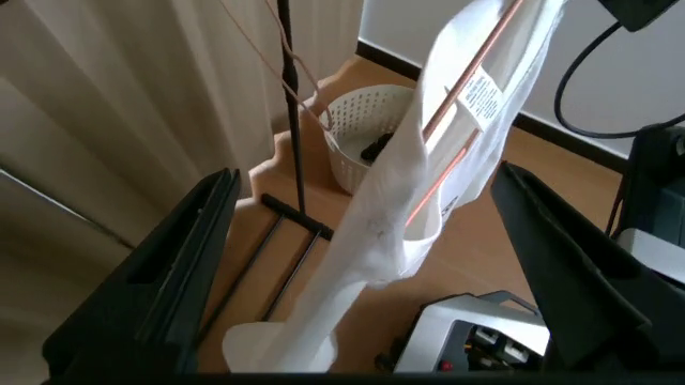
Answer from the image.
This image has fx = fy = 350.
Is it the case that point 593,206 is closer to the camera than point 135,203?
Answer:
No.
Estimate depth: point 641,249.
Answer:
Approximately 1.5 feet.
Please tell me the depth of point 667,83 as seen from the camera.
Answer:
Approximately 4.2 feet.
the camera and point 598,57 less than 5.8 feet apart?
Answer:
Yes.
is point 17,276 nearer to camera compared to point 302,197
Answer:
Yes.
If you measured straight from point 135,203 to point 17,276 with a ruler, what would you get?
Answer:
Approximately 0.9 feet.
How far apart, point to point, are point 593,206 and point 598,57?
Answer:
Approximately 2.1 feet.
